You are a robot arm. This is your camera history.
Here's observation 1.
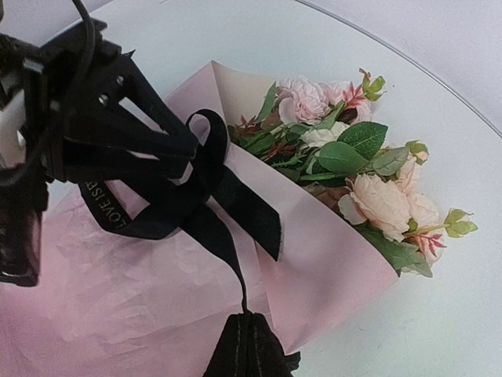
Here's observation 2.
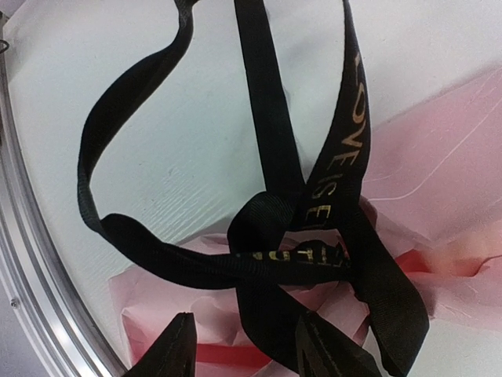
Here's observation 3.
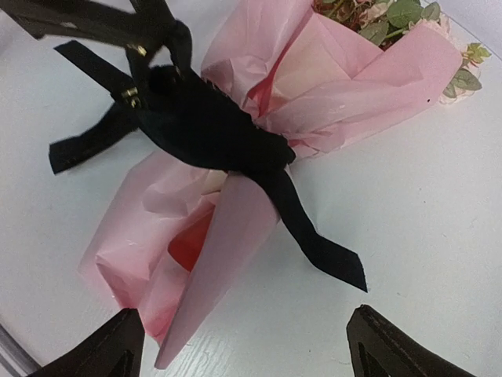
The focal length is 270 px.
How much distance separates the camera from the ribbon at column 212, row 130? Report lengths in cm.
14.2 cm, roughly.
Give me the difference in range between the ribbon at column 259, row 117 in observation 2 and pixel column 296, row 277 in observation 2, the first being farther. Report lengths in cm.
The gap is 7.8 cm.
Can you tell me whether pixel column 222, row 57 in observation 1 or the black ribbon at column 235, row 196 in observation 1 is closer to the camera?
That's the black ribbon at column 235, row 196 in observation 1.
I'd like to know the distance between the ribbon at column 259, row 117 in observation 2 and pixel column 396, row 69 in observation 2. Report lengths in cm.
It comes to 11.6 cm.
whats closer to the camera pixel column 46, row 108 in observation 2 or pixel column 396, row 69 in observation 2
Pixel column 396, row 69 in observation 2 is nearer.
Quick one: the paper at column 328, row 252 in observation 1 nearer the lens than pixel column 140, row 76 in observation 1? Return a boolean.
false
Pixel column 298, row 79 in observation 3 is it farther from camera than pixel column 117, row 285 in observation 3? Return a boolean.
true
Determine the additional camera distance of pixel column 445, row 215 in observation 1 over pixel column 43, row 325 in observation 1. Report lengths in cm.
Roughly 9.1 cm.
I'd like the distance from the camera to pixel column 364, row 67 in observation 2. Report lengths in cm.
Looks like 17.7 cm.
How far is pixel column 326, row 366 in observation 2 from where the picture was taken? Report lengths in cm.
It's roughly 6.5 cm from the lens.
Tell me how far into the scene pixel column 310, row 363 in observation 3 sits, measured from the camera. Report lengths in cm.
The depth is 17.8 cm.
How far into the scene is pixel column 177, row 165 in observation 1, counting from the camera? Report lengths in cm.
It's about 17.7 cm away.
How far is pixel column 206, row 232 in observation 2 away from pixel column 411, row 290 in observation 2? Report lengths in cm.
My estimate is 13.1 cm.
